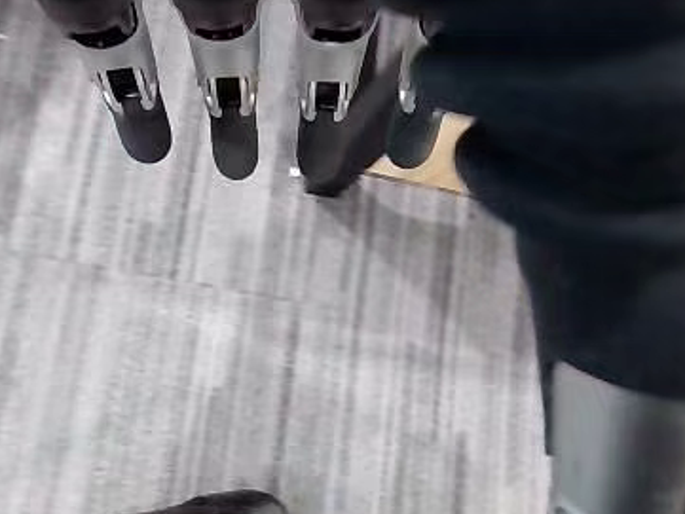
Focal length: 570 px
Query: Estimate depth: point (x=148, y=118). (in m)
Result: 0.162
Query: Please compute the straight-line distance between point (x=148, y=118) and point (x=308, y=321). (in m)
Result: 0.509
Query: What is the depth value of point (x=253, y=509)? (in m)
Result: 0.537
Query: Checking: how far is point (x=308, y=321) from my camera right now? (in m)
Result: 0.658
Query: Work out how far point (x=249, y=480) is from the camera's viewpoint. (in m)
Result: 0.590
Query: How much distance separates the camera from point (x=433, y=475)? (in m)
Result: 0.648
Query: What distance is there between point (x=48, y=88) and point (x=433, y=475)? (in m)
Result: 0.617
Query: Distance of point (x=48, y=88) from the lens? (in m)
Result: 0.639
